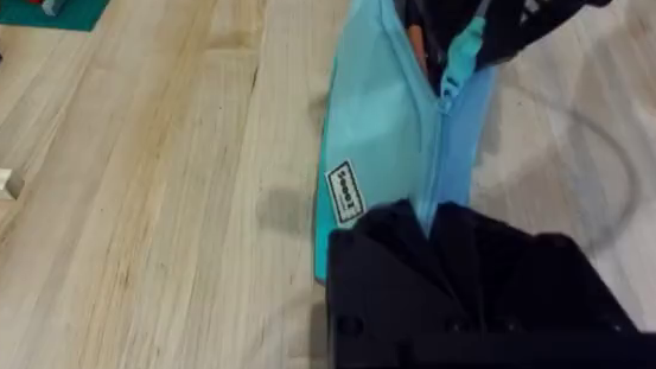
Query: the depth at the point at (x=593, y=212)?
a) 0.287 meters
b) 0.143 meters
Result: a) 0.287 meters
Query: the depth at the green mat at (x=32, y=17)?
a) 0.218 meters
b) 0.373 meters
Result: b) 0.373 meters
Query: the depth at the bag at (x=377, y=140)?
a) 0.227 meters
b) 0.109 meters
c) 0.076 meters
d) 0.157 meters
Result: a) 0.227 meters
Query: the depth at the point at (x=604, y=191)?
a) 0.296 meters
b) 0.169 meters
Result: a) 0.296 meters
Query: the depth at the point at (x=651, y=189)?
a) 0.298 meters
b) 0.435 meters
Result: a) 0.298 meters
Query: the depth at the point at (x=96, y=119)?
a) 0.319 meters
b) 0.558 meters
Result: a) 0.319 meters
